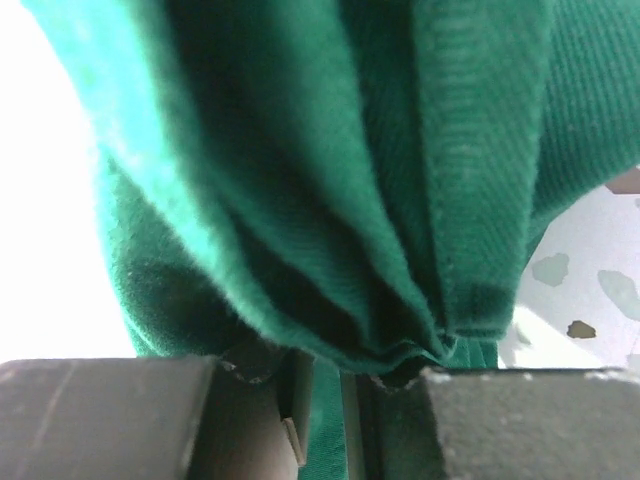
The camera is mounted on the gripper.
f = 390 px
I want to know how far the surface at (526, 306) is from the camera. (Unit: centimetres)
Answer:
12.9 centimetres
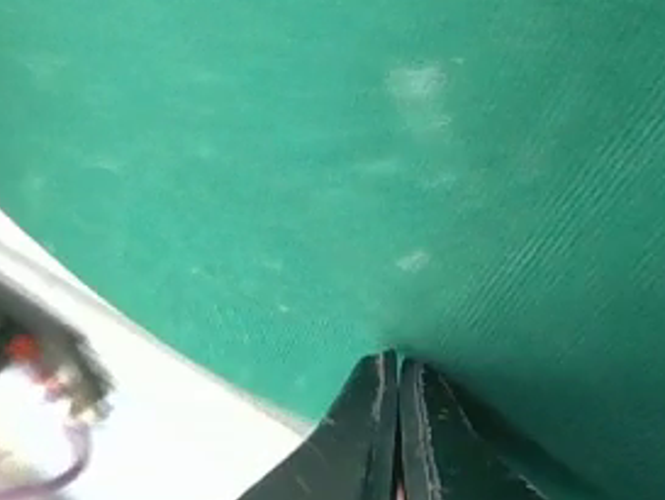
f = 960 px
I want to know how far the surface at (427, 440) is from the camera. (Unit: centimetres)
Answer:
10.5 centimetres
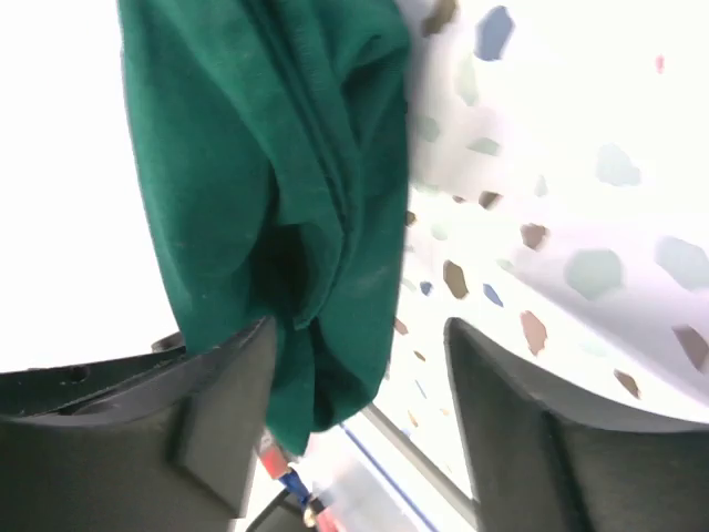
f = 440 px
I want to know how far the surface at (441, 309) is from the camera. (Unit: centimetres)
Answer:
21.1 centimetres
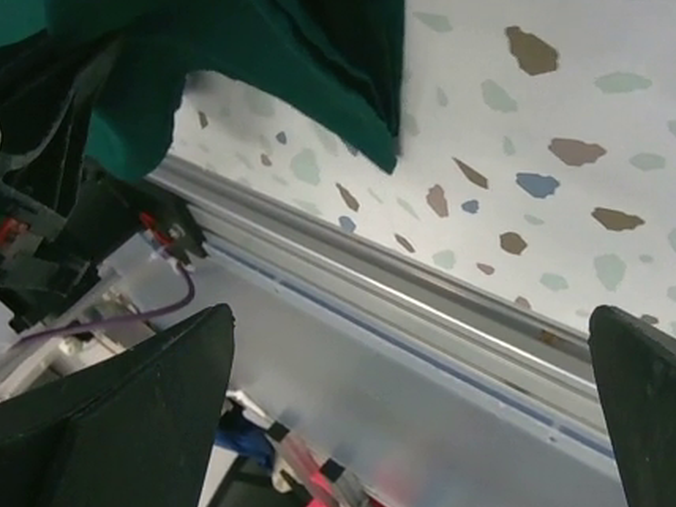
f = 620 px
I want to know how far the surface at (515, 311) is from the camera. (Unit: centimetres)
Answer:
30.6 centimetres
